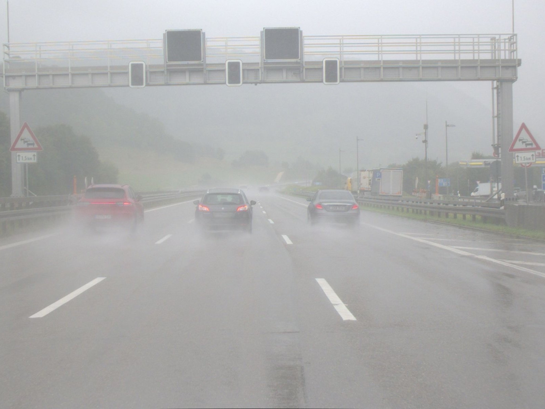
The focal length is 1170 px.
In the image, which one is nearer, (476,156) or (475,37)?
(476,156)

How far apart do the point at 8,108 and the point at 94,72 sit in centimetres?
508

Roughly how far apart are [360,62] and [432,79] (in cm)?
286

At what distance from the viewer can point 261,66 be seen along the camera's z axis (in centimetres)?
4498

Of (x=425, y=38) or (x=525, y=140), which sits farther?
(x=425, y=38)

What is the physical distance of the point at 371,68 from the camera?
45.1 m

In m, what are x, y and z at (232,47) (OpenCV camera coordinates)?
(-1.55, -5.99, 44.74)

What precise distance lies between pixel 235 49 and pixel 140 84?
3874 mm

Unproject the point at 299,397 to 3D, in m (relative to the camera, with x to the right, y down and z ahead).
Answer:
(1.06, 7.35, 44.91)

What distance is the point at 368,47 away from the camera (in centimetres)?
4548

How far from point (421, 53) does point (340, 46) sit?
10.4 feet

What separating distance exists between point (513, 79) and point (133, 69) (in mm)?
14700

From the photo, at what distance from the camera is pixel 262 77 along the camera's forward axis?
4503 cm

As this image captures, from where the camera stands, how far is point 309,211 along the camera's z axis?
45.0 m

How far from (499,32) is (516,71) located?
4256 mm

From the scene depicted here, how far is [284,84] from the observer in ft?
147

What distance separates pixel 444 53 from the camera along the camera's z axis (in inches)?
1773

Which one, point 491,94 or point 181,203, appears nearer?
point 491,94

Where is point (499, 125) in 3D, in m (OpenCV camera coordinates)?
(8.05, -2.79, 41.57)

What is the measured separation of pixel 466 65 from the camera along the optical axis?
4515 cm

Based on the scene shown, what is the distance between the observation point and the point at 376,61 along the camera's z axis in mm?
44911
